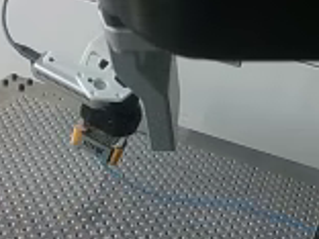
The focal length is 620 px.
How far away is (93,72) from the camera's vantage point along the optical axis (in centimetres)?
66.2

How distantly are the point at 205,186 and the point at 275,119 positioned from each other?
635 millimetres

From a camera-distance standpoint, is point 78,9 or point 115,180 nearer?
point 115,180

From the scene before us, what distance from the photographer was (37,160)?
0.94 m

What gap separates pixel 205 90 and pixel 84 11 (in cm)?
36.0

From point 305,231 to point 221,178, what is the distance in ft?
0.53

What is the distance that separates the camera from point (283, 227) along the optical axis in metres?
0.89

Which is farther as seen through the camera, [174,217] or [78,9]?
[78,9]

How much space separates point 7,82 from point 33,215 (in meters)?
0.39

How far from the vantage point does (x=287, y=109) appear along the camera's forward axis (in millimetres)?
1520

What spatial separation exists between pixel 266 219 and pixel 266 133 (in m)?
0.68

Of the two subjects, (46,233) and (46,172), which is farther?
(46,172)

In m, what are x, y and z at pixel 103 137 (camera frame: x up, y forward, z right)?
(-0.023, 0.789, -0.069)

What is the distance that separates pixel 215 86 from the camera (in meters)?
1.55

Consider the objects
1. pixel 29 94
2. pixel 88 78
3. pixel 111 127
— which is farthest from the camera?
pixel 29 94

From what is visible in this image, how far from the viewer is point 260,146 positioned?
62.33 inches

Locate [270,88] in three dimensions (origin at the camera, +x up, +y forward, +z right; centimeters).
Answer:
(7.6, 150.9, 27.4)

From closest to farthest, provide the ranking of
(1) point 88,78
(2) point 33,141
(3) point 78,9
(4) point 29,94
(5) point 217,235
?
(1) point 88,78
(5) point 217,235
(2) point 33,141
(4) point 29,94
(3) point 78,9

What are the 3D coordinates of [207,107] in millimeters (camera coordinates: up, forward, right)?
(31, 1583, 122)

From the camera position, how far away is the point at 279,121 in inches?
60.57

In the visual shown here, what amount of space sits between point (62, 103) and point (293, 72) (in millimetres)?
615

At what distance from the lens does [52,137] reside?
100.5 centimetres

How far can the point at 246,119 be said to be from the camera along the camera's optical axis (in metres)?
1.56
